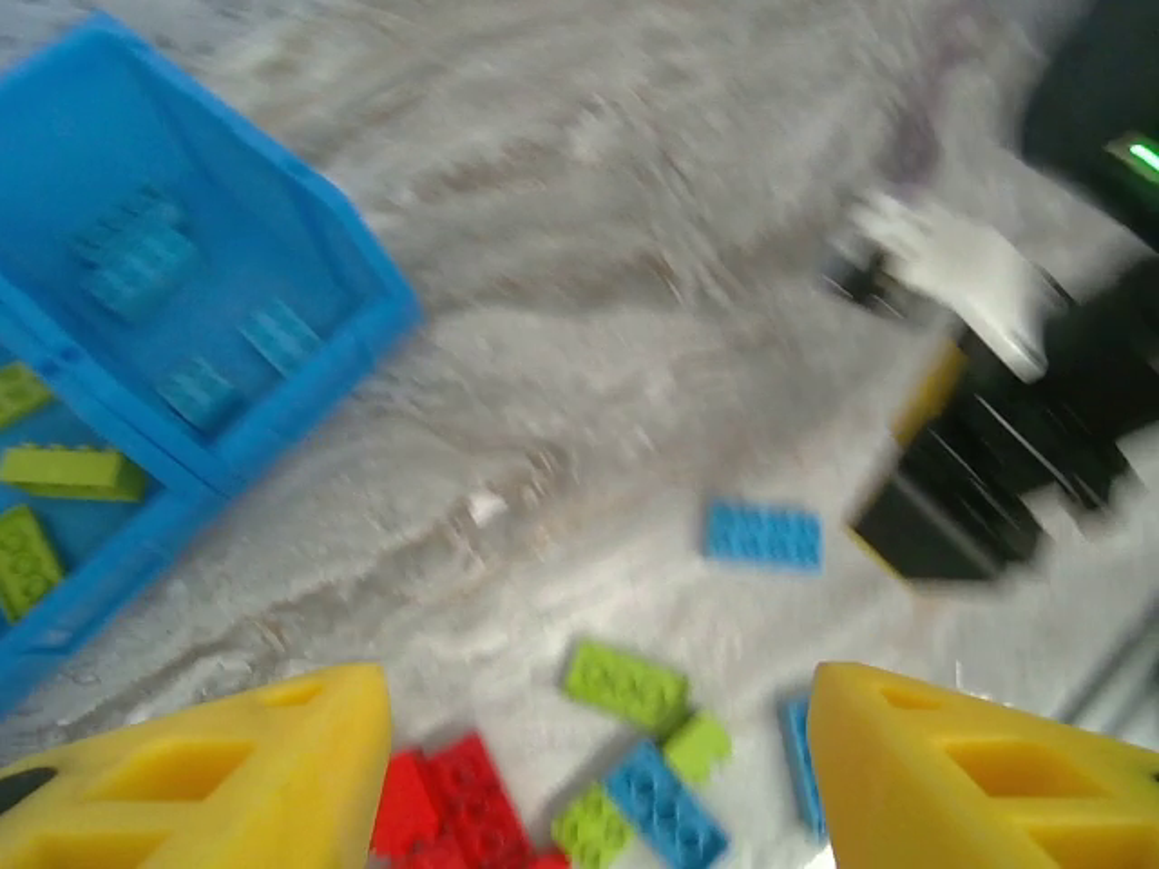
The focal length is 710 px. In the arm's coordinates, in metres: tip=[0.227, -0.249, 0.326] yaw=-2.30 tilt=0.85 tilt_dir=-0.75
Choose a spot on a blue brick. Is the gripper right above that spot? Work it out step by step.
Blue brick: at (645, 788)
Going straight down, the gripper lands at: (583, 730)
Offset right in the picture ≈ 0.031 m
Offset up in the picture ≈ -0.027 m
Picture right, in the arm's axes = (cos(yaw), sin(yaw)) = (cos(-2.30), sin(-2.30)) = (-0.666, -0.746)
Picture up, in the arm's axes = (-sin(yaw), cos(yaw)) = (0.746, -0.666)
Move = offset right * picture right + offset up * picture up = 0.031 * (-0.666, -0.746) + (-0.027) * (0.746, -0.666) = (-0.041, -0.005) m
Goal = tip + move = (0.227, -0.249) + (-0.041, -0.005) = (0.186, -0.254) m
Length of the move = sqrt((-0.041)^2 + (-0.005)^2) = 0.041 m
Lined up (within 0.02 m)? 0.041 >= 0.02, so no
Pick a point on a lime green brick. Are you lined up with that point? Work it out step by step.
Lime green brick: at (49, 471)
Going straight down, the gripper lands at: (583, 730)
Offset right in the picture ≈ -0.294 m
Offset up in the picture ≈ 0.128 m
Picture right, in the arm's axes = (cos(yaw), sin(yaw)) = (cos(-2.30), sin(-2.30)) = (-0.666, -0.746)
Picture up, in the arm's axes = (-sin(yaw), cos(yaw)) = (0.746, -0.666)
Move = offset right * picture right + offset up * picture up = -0.294 * (-0.666, -0.746) + 0.128 * (0.746, -0.666) = (0.291, 0.134) m
Goal = tip + move = (0.227, -0.249) + (0.291, 0.134) = (0.518, -0.115) m
Length of the move = sqrt(0.291^2 + 0.134^2) = 0.320 m
Lined up (within 0.02 m)? 0.320 >= 0.02, so no
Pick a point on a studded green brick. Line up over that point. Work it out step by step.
Studded green brick: at (613, 679)
Going straight down, the gripper lands at: (583, 730)
Offset right in the picture ≈ 0.016 m
Offset up in the picture ≈ 0.025 m
Picture right, in the arm's axes = (cos(yaw), sin(yaw)) = (cos(-2.30), sin(-2.30)) = (-0.666, -0.746)
Picture up, in the arm's axes = (-sin(yaw), cos(yaw)) = (0.746, -0.666)
Move = offset right * picture right + offset up * picture up = 0.016 * (-0.666, -0.746) + 0.025 * (0.746, -0.666) = (0.008, -0.029) m
Goal = tip + move = (0.227, -0.249) + (0.008, -0.029) = (0.235, -0.278) m
Length of the move = sqrt(0.008^2 + (-0.029)^2) = 0.030 m
Already lined up (within 0.02 m)? 0.030 >= 0.02, so no
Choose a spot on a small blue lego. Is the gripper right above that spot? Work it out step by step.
Small blue lego: at (747, 533)
Going straight down, the gripper lands at: (583, 730)
Offset right in the picture ≈ 0.092 m
Offset up in the picture ≈ 0.103 m
Picture right, in the arm's axes = (cos(yaw), sin(yaw)) = (cos(-2.30), sin(-2.30)) = (-0.666, -0.746)
Picture up, in the arm's axes = (-sin(yaw), cos(yaw)) = (0.746, -0.666)
Move = offset right * picture right + offset up * picture up = 0.092 * (-0.666, -0.746) + 0.103 * (0.746, -0.666) = (0.016, -0.137) m
Goal = tip + move = (0.227, -0.249) + (0.016, -0.137) = (0.243, -0.386) m
Length of the move = sqrt(0.016^2 + (-0.137)^2) = 0.138 m
Lined up (within 0.02 m)? 0.138 >= 0.02, so no
